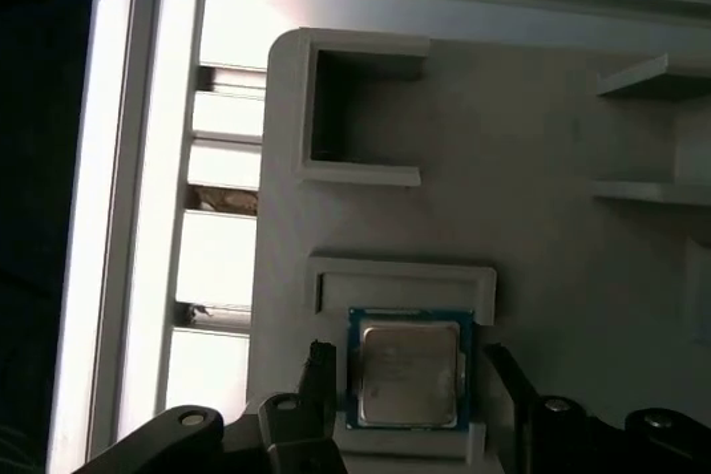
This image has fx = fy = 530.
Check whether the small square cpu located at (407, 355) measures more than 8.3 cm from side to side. nope
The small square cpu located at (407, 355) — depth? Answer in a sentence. In this image, the depth of the small square cpu located at (407, 355) is roughly 156 mm.
